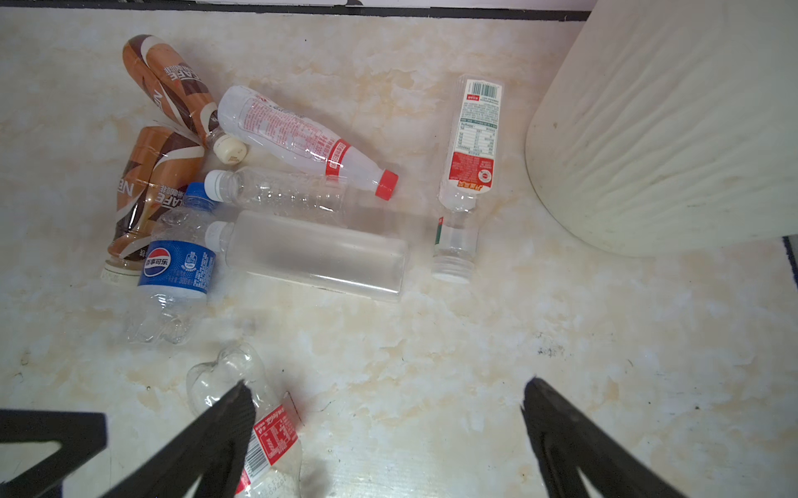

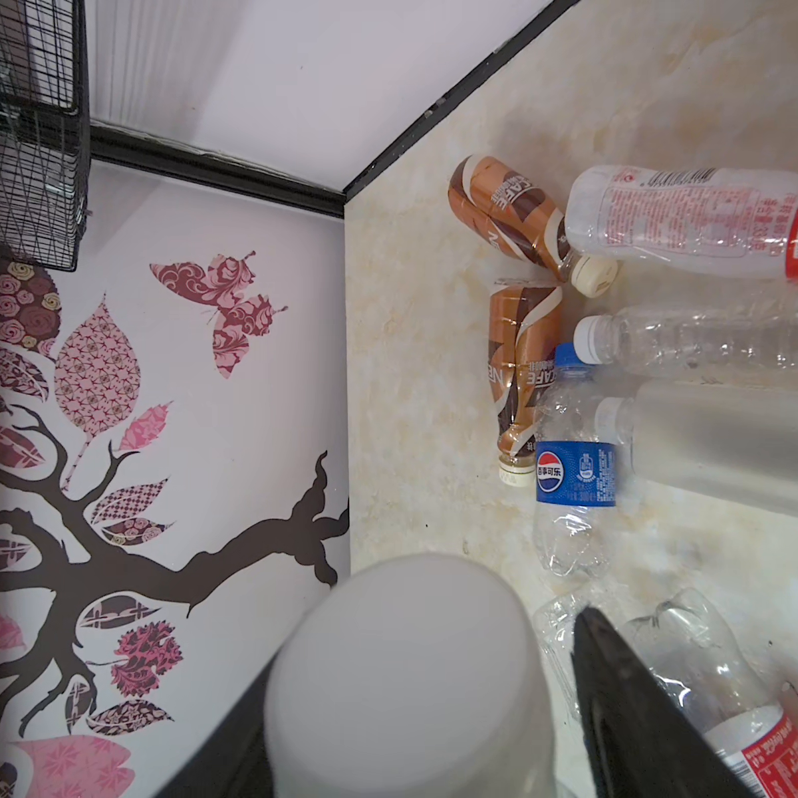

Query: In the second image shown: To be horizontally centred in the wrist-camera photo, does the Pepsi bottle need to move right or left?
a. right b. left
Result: b
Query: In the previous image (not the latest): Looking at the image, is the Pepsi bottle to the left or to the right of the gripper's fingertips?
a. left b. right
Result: a
